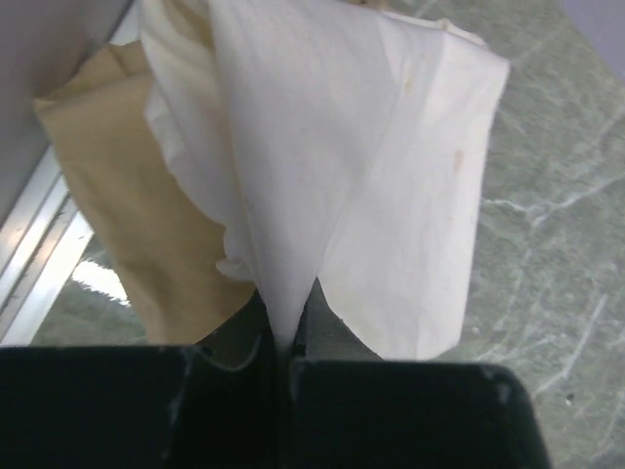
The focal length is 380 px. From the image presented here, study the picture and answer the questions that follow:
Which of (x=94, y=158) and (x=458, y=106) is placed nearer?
(x=94, y=158)

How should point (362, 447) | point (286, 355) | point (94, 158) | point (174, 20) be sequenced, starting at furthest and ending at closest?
point (94, 158), point (174, 20), point (286, 355), point (362, 447)

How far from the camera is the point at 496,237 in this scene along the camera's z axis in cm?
34.7

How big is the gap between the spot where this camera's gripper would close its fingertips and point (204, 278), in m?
0.124

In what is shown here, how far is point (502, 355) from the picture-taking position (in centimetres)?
37.9

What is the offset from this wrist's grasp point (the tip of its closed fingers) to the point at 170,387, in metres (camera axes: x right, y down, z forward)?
(-0.006, -0.005, -0.117)

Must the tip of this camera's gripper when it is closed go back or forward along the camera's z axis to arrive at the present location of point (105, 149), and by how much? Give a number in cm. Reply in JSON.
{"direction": "forward", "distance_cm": 7.1}

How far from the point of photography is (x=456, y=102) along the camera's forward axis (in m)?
0.260

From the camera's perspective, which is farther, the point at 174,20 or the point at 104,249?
the point at 104,249

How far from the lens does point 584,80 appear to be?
1.133 ft

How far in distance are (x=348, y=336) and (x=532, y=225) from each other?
0.340 metres

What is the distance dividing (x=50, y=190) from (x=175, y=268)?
0.089 metres

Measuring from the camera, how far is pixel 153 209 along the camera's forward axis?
236mm

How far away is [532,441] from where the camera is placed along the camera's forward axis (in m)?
0.030

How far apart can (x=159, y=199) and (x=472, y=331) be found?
11.70 inches

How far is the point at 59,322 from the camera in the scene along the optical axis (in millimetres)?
247

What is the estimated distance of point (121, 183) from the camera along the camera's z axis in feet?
0.745

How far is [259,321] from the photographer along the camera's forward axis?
0.096 metres

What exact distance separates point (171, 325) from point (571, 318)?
1.308ft

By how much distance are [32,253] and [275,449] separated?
232 mm

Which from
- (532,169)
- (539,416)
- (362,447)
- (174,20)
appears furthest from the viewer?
(539,416)

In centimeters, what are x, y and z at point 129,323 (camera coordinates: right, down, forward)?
(-12.5, 6.0, 26.0)

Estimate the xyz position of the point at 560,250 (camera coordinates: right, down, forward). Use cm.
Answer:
(24.8, 1.3, 37.6)

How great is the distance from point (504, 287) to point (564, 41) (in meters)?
0.224

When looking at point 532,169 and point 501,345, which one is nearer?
point 532,169

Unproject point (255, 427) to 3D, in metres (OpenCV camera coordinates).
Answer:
(-0.009, 0.031, 0.061)

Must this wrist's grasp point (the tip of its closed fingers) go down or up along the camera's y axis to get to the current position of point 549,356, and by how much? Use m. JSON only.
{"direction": "down", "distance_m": 0.109}
